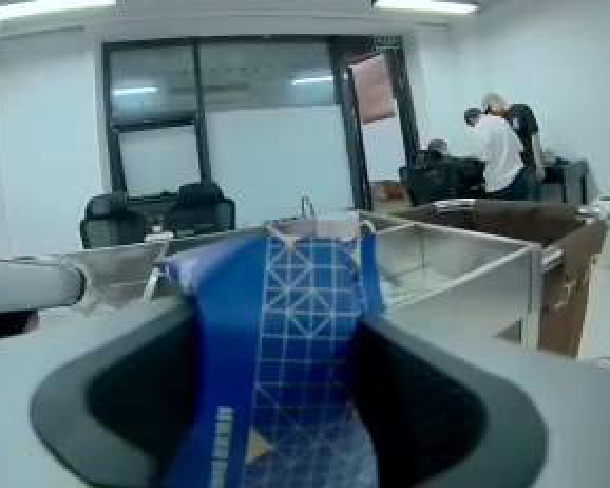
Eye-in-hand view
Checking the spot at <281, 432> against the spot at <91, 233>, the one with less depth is the spot at <281, 432>.
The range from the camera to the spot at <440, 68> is 9.8 feet.
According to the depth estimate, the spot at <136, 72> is 8.1 feet from the camera.
